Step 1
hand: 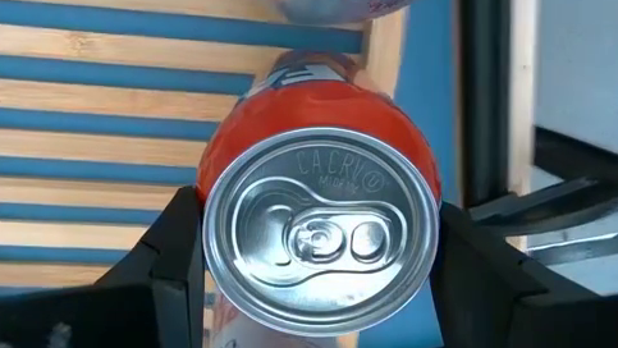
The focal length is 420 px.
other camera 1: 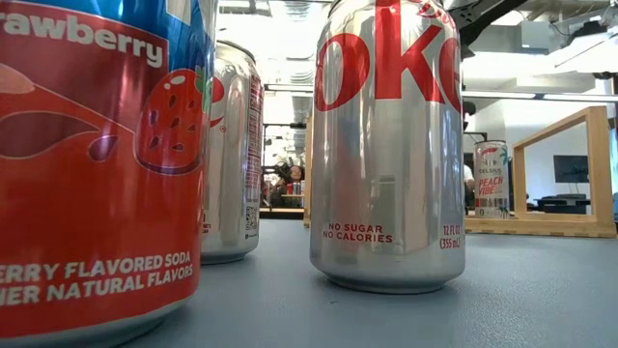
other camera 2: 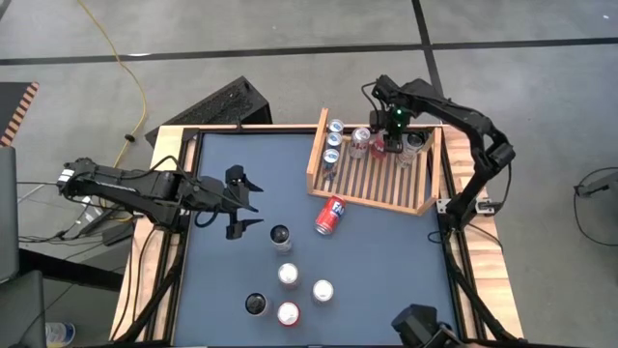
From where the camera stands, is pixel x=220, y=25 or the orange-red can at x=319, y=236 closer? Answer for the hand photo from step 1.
The orange-red can at x=319, y=236.
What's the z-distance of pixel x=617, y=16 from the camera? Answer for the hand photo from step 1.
108.1 cm.
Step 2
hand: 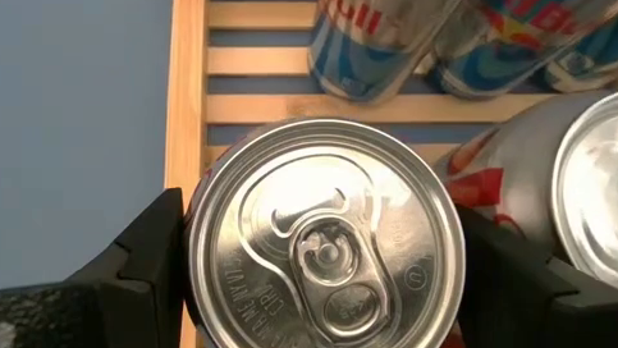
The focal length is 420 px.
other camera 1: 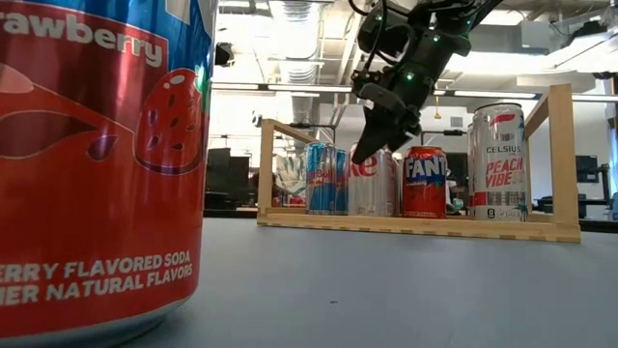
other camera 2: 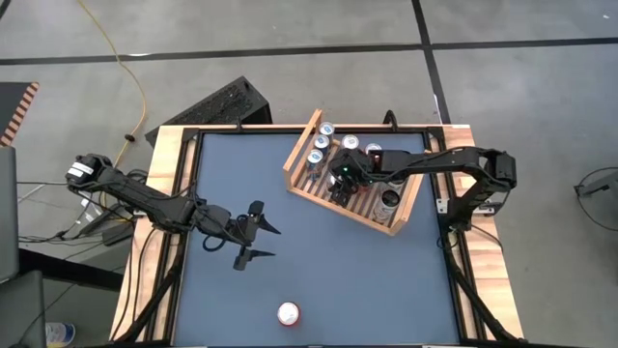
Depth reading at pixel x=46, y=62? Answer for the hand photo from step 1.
20.4 cm.
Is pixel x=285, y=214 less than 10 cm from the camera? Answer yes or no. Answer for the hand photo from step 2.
Yes.
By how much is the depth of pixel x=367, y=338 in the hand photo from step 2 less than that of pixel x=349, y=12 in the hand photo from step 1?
2.8 cm.
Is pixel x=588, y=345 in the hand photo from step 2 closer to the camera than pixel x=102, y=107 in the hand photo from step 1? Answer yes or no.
Yes.
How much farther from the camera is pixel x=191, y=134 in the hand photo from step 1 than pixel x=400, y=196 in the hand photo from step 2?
14.1 cm.
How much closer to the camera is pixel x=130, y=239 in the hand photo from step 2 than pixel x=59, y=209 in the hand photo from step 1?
15.7 cm.
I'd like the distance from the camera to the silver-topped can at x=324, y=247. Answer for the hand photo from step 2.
8.2 cm.
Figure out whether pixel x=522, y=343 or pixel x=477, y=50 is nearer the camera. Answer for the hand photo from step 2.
Pixel x=522, y=343.
